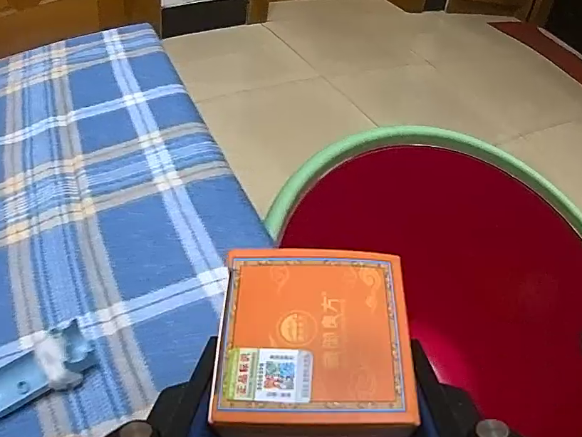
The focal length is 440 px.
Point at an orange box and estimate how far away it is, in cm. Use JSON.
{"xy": [315, 381], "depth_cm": 8.7}
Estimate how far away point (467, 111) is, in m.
1.408
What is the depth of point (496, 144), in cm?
131.1
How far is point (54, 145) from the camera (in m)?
0.221
